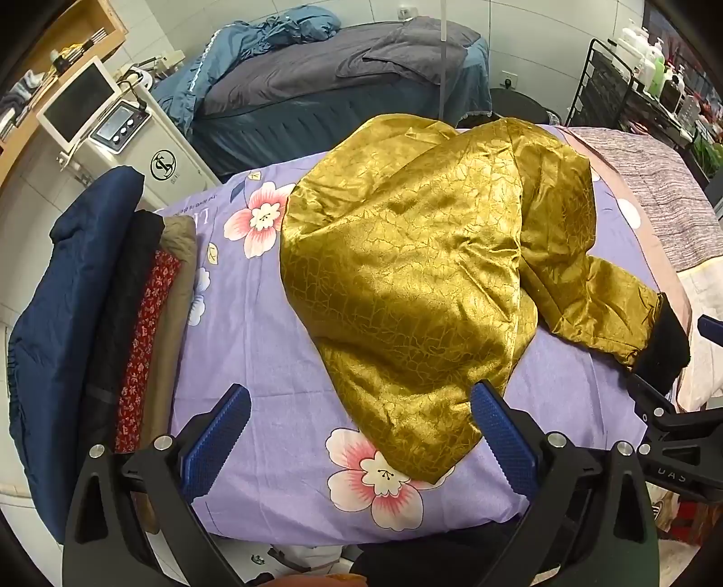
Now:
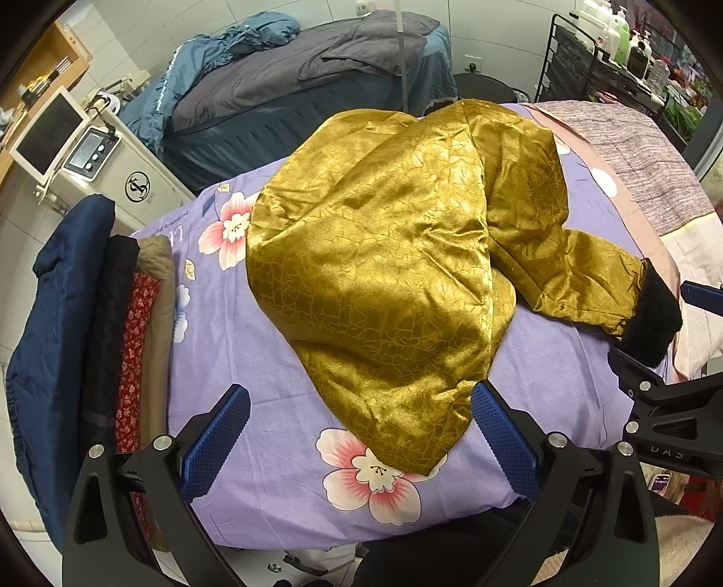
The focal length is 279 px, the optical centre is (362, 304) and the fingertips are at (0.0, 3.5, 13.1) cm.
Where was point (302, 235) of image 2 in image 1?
[344, 233]
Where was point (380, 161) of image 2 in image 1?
[425, 169]
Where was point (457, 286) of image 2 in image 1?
[488, 301]
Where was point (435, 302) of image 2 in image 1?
[466, 314]
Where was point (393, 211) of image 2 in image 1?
[434, 221]
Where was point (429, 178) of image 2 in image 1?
[471, 192]
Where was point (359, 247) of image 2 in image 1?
[399, 252]
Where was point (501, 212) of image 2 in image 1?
[534, 234]
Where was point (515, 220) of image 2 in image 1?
[547, 243]
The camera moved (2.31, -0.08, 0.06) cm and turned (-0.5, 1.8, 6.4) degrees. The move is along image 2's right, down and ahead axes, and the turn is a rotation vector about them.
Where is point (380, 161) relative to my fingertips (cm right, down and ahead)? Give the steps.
In image 1: (425, 169)
Lens distortion: too large to triangulate
Depth by eye ≈ 26.4 cm
Right of the camera ≈ 1.9 cm
Down from the camera ≈ -14.9 cm
From the fingertips = (right, down, depth) - fingertips = (1.9, -14.9, 26.4) - (0.0, 3.5, 13.1) = (1.9, -18.4, 13.3) cm
Between the fingers? no
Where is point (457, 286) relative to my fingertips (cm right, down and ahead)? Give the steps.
In image 1: (488, 301)
Lens distortion: too large to triangulate
Depth by eye ≈ 26.0 cm
Right of the camera ≈ 9.2 cm
Down from the camera ≈ -1.8 cm
From the fingertips = (right, down, depth) - fingertips = (9.2, -1.8, 26.0) - (0.0, 3.5, 13.1) = (9.2, -5.3, 12.9) cm
Between the fingers? no
